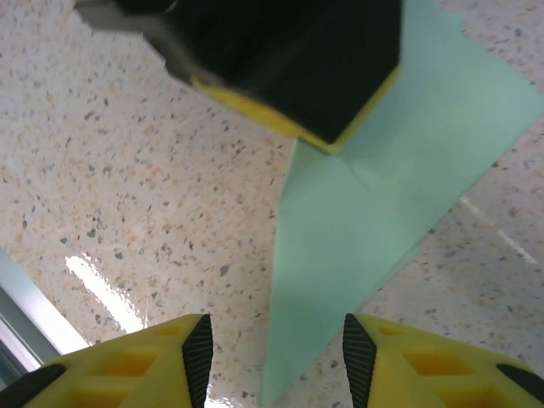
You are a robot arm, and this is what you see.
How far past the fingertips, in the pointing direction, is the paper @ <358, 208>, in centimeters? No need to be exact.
Approx. 7 centimeters.
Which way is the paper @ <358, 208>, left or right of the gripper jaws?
Easy: right.
